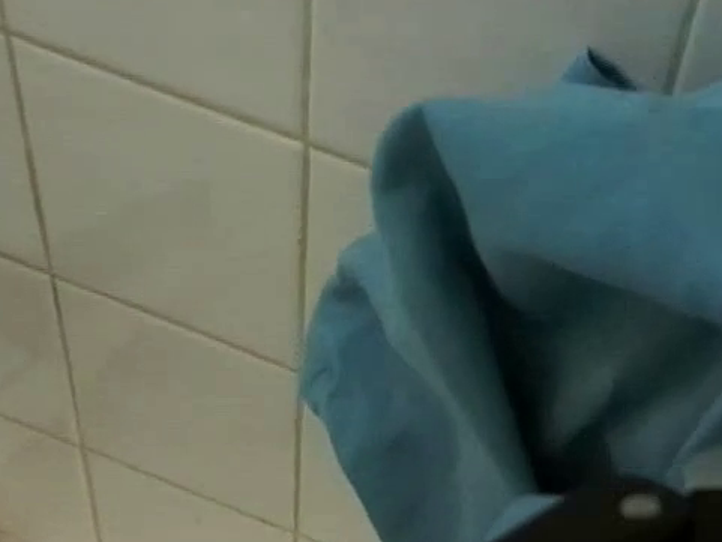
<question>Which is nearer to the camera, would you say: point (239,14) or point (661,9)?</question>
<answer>point (661,9)</answer>
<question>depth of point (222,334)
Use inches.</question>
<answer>18.2 inches</answer>
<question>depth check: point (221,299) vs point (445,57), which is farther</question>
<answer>point (221,299)</answer>
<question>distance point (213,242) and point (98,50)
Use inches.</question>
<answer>3.1 inches</answer>
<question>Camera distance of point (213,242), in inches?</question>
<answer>17.0 inches</answer>
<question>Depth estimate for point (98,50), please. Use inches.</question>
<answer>15.7 inches</answer>
